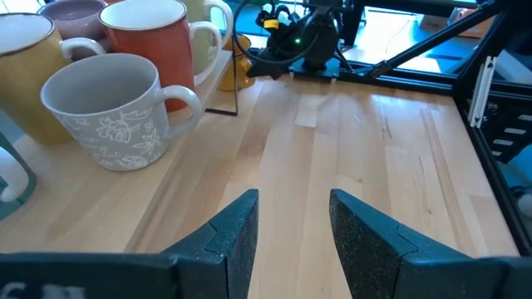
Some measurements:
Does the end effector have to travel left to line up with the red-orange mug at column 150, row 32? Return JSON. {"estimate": true}
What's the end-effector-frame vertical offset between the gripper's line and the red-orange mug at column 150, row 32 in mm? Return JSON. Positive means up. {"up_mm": 77}
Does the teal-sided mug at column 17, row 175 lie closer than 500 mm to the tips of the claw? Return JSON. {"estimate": true}
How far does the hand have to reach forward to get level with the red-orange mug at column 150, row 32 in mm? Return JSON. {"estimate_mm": 201}
